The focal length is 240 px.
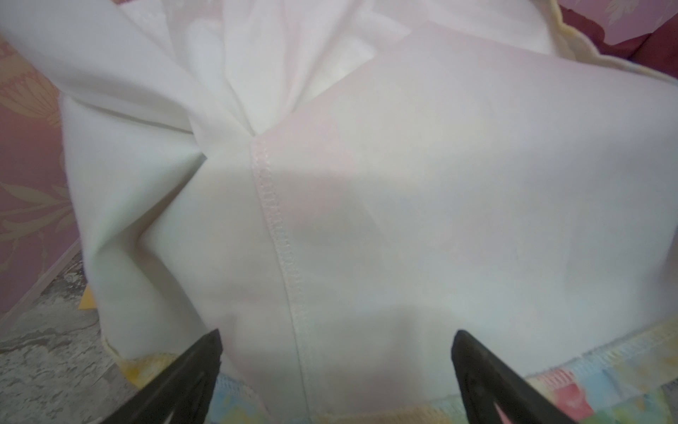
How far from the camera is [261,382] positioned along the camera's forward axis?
11.2 cm

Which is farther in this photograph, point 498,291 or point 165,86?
point 498,291

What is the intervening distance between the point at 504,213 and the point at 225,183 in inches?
4.77

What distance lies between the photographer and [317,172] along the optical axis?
0.308 ft

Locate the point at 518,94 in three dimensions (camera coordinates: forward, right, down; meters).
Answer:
(0.102, 0.078, -0.046)

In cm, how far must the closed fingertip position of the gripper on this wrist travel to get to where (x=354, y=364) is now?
2.1

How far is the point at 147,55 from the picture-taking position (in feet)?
0.27

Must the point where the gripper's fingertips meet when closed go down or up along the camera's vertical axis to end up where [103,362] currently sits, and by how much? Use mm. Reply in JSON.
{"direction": "down", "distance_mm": 36}

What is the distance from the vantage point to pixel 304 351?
10.5 centimetres

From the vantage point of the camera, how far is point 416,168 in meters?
0.10

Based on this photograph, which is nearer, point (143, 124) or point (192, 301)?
point (143, 124)

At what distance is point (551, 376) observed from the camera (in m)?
0.11

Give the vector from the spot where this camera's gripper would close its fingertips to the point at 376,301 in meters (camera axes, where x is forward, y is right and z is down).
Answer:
(0.010, 0.018, -0.013)

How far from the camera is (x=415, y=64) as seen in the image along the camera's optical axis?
10.1 cm

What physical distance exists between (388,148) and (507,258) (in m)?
0.07

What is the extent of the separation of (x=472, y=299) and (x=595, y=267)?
0.218 ft

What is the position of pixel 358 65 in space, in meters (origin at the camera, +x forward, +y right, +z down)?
(0.110, 0.010, -0.061)

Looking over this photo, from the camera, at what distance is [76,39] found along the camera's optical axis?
7.6 centimetres

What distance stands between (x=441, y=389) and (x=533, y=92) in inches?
5.10

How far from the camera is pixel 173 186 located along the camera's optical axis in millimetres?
100

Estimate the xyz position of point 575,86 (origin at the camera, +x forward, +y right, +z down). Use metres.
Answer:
(0.104, 0.105, -0.050)

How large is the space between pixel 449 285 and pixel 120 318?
6.03 inches

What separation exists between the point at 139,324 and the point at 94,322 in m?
0.07

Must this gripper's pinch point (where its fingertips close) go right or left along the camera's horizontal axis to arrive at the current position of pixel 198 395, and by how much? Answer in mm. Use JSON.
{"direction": "left", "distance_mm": 47}

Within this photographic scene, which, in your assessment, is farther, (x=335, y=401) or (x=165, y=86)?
(x=335, y=401)
